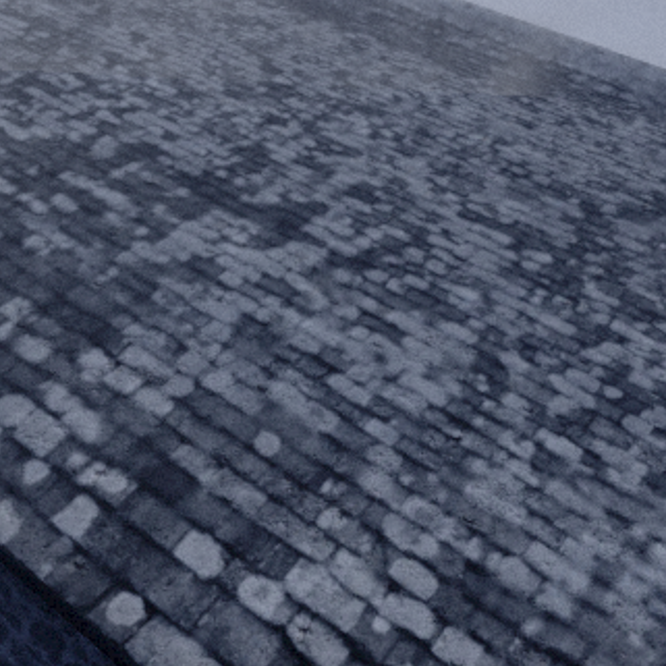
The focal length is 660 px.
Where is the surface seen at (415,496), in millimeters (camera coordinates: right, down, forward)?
(602, 1199, 4715)

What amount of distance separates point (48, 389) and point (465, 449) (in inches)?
131

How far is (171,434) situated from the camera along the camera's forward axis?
498 cm

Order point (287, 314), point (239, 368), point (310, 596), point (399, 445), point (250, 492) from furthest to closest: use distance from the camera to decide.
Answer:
point (287, 314) > point (239, 368) > point (399, 445) > point (250, 492) > point (310, 596)

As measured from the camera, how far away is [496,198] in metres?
7.39

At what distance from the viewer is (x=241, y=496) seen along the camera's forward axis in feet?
15.2

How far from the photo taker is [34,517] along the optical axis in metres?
4.41

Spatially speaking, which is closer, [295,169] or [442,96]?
[295,169]

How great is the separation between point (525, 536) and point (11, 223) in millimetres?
5497

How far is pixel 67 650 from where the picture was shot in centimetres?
423

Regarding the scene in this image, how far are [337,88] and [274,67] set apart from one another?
91cm

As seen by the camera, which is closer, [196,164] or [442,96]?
[196,164]

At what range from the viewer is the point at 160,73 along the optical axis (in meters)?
8.90

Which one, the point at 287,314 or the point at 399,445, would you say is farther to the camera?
the point at 287,314

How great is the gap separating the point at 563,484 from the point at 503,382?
100cm

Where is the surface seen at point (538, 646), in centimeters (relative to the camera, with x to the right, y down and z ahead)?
(132, 200, 400)

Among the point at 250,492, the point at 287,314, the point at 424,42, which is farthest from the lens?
the point at 424,42

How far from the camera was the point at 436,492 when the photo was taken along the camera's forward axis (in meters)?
4.75

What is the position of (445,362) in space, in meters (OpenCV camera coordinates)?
(0.92, 0.27, 5.62)

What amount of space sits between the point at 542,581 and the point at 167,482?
272 cm

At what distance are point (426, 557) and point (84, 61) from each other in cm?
771

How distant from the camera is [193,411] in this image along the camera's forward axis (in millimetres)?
5136

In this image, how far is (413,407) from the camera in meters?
5.28
